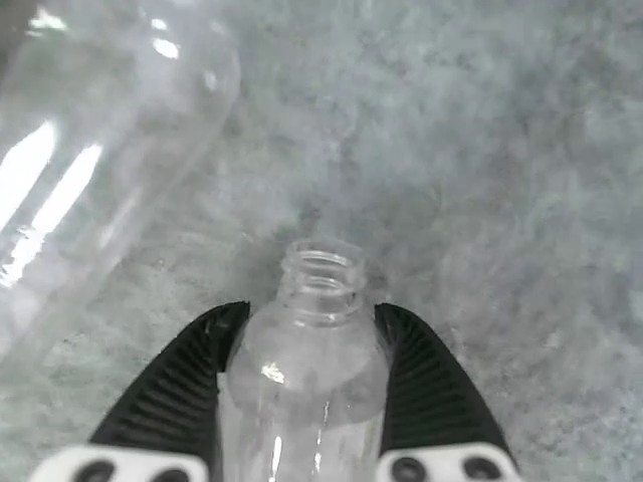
[request] what depth is point 352,169 at
Report lengths in centimetres.
[reply] 11.8 cm
[request] Which would the camera see as farther away: point 536,359 or point 474,105?
[reply] Point 536,359
[request] Which one's nearer, point 550,318 or point 209,128?
[reply] Point 209,128
